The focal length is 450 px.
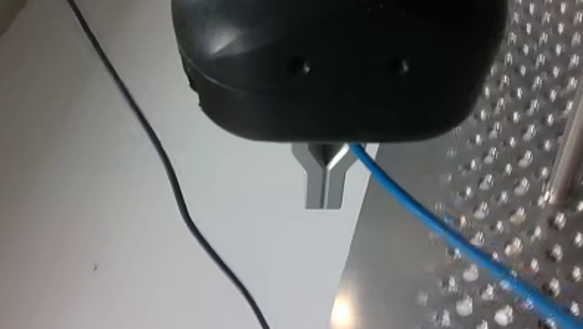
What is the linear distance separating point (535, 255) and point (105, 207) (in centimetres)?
133.9

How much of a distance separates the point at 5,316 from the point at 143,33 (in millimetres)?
1090

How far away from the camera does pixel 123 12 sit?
6.158ft

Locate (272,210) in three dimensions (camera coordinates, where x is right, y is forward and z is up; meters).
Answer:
(-0.050, 1.154, -0.118)

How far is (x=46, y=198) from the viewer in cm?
149.7

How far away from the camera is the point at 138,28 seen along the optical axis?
1779 millimetres

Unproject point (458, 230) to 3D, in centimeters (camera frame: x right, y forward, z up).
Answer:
(10.1, 27.3, -4.0)

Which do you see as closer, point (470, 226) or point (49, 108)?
point (470, 226)

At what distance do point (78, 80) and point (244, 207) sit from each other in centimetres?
100.8

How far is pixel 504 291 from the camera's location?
0.809 ft

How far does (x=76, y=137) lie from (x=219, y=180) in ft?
2.19

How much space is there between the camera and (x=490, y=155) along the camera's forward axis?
0.29 meters

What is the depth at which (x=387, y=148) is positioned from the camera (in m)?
0.32

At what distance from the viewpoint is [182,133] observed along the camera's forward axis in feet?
4.62

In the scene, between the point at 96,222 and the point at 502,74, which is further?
the point at 96,222

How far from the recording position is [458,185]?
0.941 ft

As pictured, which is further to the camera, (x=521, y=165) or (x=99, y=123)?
(x=99, y=123)
